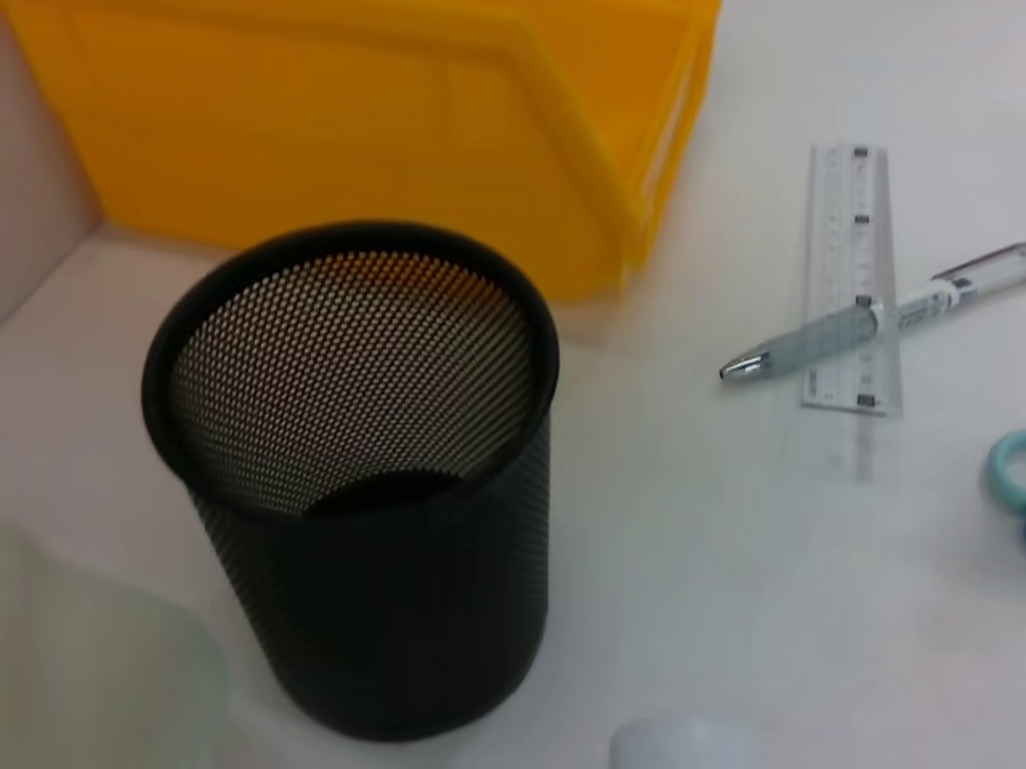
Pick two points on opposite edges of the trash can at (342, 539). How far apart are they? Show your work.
True size ≈ 12.3 cm
Endpoints: (334, 727), (357, 225)
Size in the image = √((357 - 334)² + (727 - 225)²) = 503 px
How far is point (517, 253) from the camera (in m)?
0.319
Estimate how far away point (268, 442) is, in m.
0.248
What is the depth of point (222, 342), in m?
0.218
